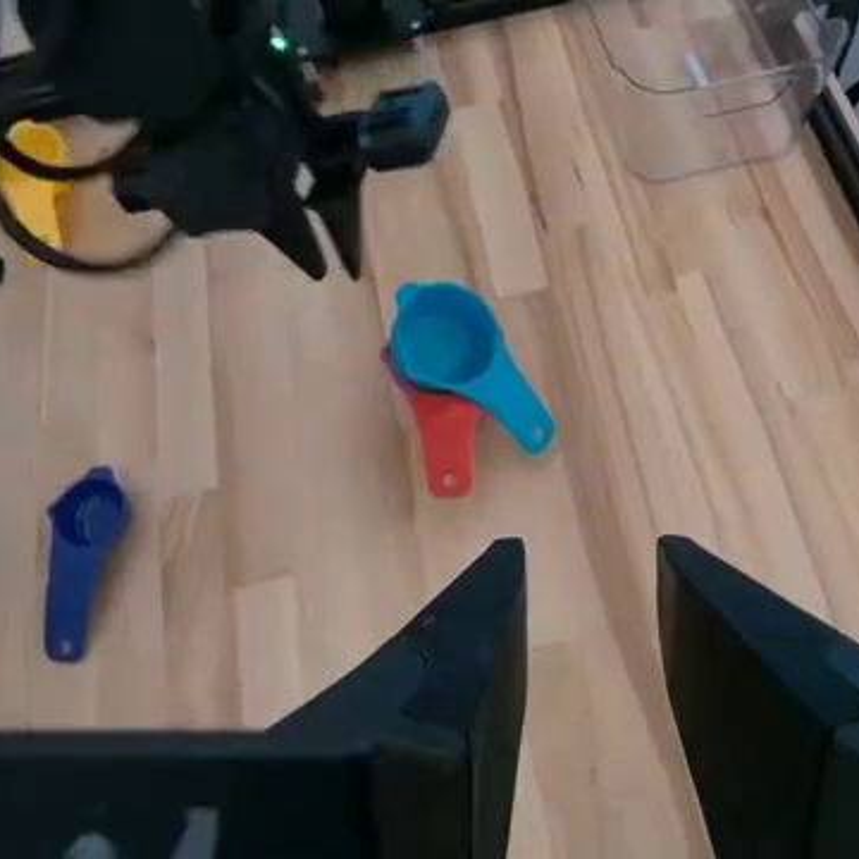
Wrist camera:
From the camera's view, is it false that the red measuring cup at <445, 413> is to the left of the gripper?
No
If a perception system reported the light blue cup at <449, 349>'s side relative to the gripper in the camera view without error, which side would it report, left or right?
Left
